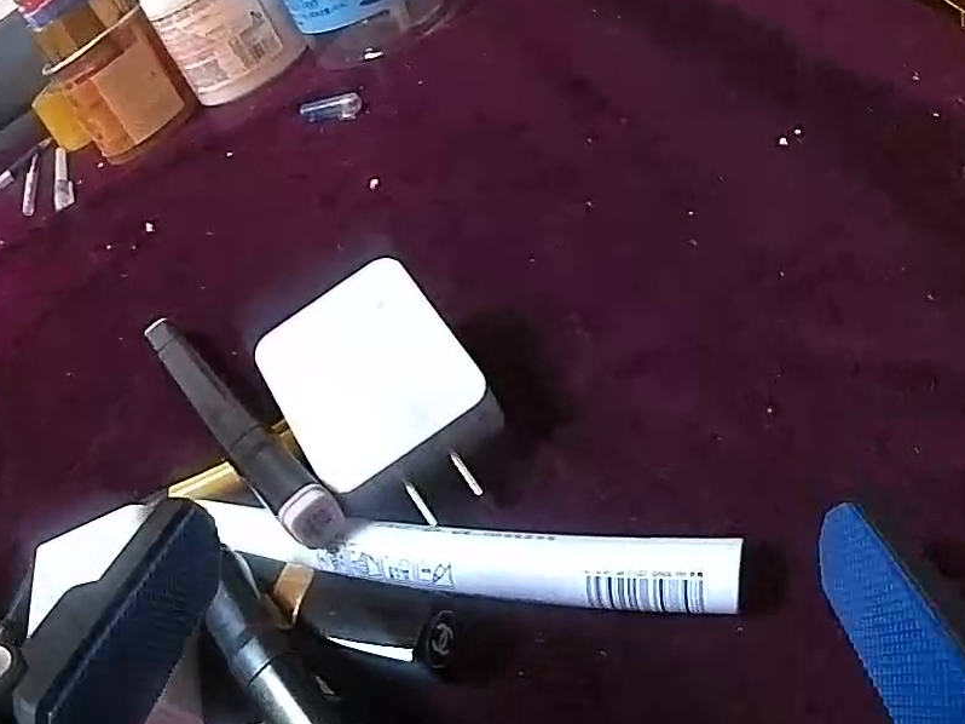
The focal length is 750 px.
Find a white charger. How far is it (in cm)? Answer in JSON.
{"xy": [382, 400], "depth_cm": 16.6}
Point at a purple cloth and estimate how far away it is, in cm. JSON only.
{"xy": [758, 246], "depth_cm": 19.4}
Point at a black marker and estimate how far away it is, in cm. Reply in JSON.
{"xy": [282, 481], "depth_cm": 15.6}
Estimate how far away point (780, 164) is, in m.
0.213
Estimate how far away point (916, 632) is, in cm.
7.6
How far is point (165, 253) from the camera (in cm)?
31.5
